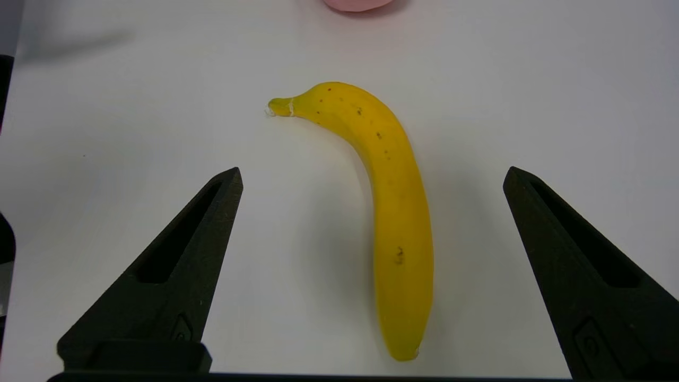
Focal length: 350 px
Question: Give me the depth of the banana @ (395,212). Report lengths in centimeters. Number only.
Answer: 20.1

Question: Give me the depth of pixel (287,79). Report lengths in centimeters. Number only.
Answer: 29.1

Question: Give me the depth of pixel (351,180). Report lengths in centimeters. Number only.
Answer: 24.9

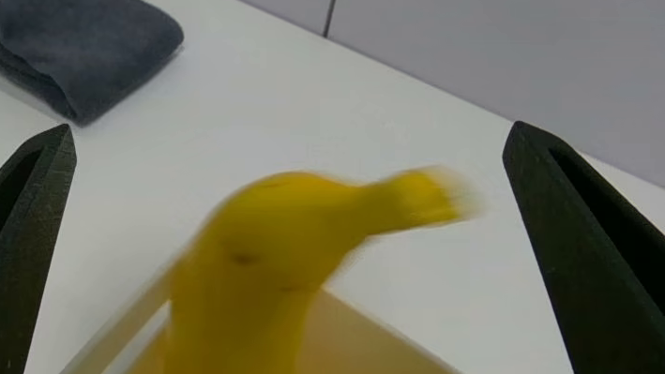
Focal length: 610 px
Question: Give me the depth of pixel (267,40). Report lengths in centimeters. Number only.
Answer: 45.3

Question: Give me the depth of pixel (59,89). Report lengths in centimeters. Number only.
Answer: 35.1

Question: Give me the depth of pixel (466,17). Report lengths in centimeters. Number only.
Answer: 40.9

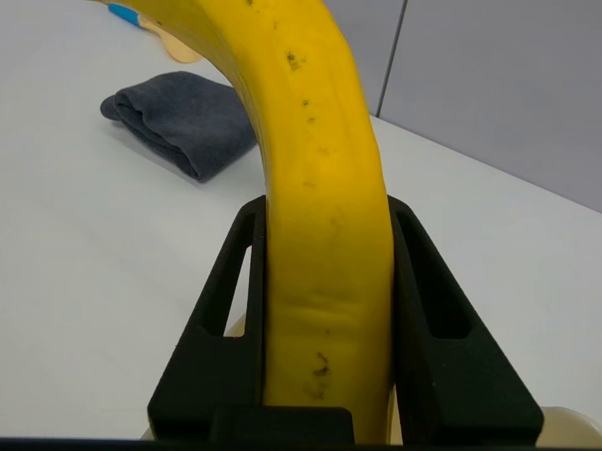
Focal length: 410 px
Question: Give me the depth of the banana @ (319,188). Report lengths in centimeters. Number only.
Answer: 8.0

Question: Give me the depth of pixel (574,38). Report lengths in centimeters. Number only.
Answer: 29.3

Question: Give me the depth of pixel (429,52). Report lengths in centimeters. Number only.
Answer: 35.8

